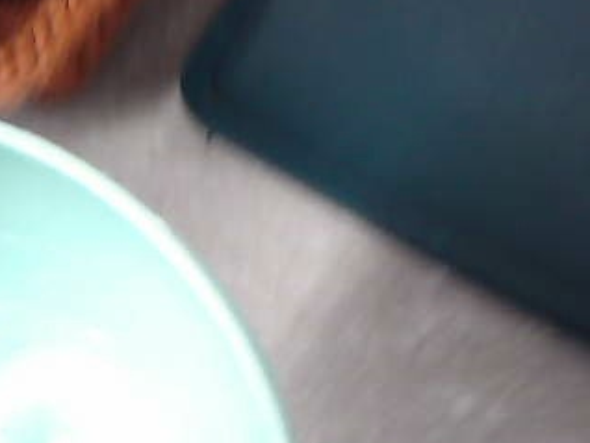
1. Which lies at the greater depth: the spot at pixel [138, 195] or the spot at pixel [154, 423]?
the spot at pixel [138, 195]
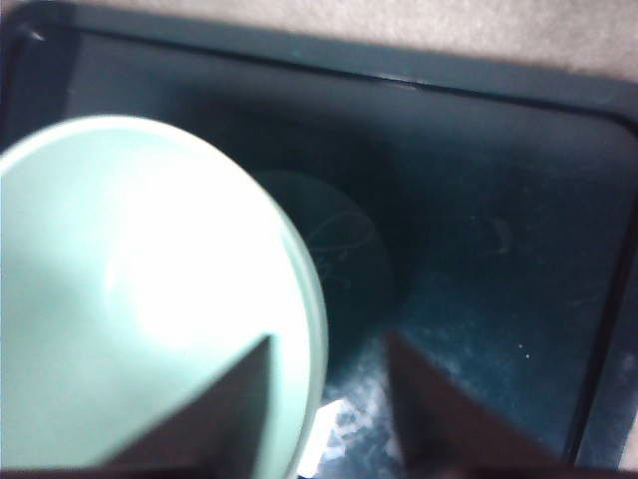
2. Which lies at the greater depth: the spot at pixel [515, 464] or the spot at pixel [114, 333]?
the spot at pixel [114, 333]
